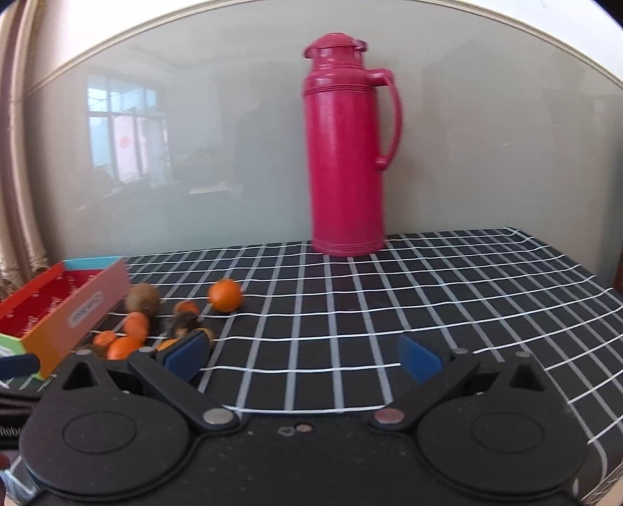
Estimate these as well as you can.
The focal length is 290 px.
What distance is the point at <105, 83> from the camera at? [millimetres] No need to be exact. 457
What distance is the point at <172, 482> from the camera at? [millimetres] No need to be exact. 35
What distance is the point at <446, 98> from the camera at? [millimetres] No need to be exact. 475
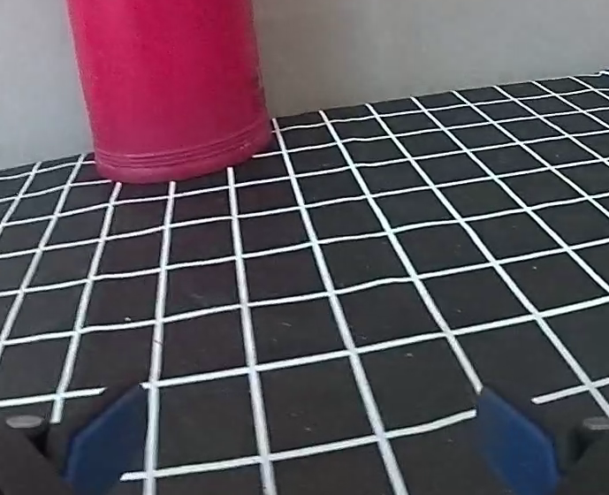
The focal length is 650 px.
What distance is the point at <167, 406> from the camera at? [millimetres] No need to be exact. 234
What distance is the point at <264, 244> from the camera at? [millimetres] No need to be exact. 337
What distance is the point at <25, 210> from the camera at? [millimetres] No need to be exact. 417
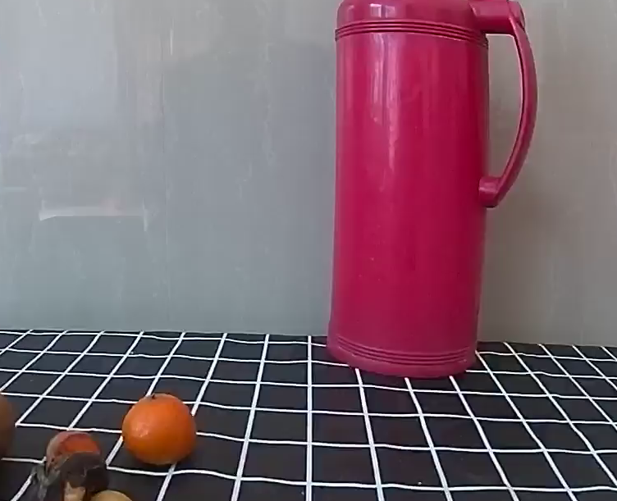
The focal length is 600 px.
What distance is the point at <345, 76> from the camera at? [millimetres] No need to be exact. 488
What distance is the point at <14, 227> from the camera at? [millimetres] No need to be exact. 578
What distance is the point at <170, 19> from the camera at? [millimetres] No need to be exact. 554
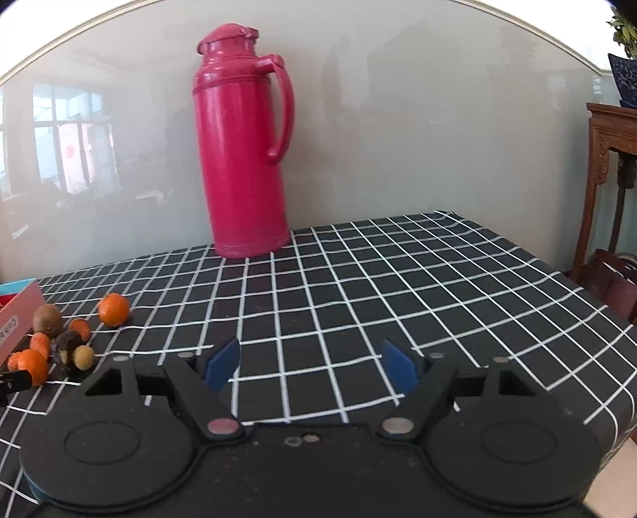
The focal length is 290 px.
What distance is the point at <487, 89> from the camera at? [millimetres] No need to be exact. 508
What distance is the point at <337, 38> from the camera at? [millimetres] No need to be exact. 436
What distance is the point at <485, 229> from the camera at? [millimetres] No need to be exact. 467
